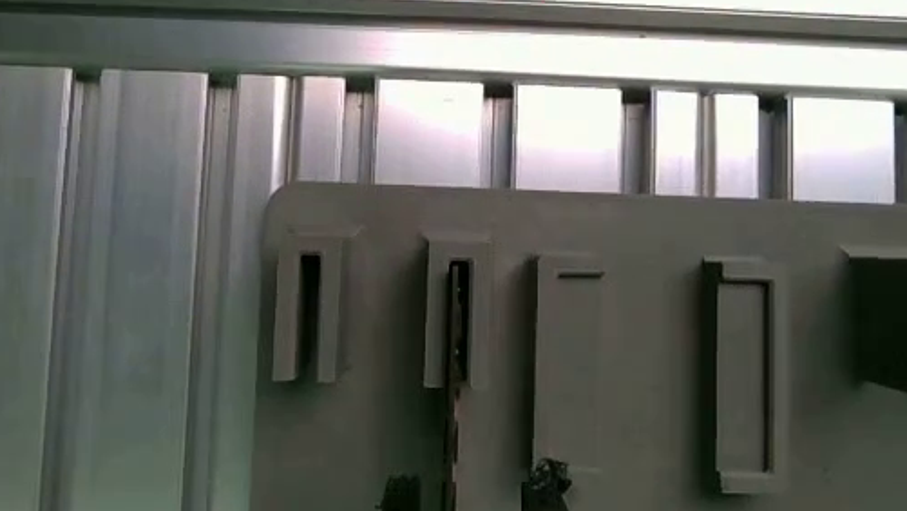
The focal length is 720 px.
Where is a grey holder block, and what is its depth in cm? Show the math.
Position in the image: (746, 318)
Edges: (743, 259), (751, 493)
Span in pixels = sqrt((751 - 743)**2 + (493 - 259)**2) = 234 px
Real span ~ 5.9 cm
Depth = focal length * real span / span in pixels = 720 * 5.9 / 234 = 18.2 cm
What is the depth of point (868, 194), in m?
0.204
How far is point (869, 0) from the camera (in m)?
0.208
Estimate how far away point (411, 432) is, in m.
0.193
